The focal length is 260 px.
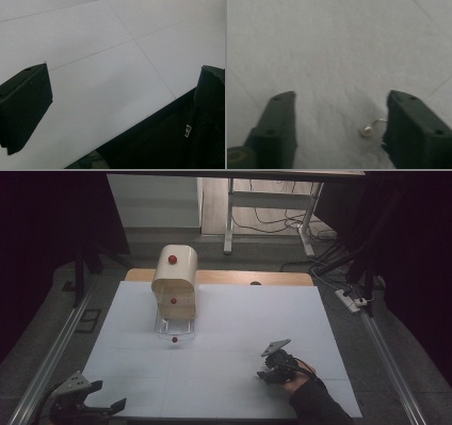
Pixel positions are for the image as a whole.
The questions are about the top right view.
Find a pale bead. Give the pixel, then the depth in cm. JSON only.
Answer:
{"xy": [367, 128], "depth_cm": 11.7}

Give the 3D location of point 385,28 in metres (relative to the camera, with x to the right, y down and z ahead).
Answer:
(0.022, -0.027, 0.130)

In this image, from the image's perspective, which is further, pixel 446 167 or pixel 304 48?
pixel 304 48

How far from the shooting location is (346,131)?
11.6cm

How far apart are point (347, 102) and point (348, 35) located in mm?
33

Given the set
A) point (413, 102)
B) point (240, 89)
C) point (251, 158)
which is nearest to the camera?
point (251, 158)

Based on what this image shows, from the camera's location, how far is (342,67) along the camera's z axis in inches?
4.86

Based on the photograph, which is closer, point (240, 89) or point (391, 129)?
point (391, 129)

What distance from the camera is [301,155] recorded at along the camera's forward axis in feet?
0.37

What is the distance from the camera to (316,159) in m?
0.11

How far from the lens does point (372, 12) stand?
13.2cm

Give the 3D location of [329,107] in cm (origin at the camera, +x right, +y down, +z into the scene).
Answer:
(-0.5, 1.0, 11.8)

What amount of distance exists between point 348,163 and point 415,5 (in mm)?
84

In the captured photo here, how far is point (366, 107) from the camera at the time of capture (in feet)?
0.39

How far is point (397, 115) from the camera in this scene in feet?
0.28

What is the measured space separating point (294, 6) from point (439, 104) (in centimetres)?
8.3

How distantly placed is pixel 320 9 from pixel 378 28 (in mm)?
30

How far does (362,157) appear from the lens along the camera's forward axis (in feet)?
0.38
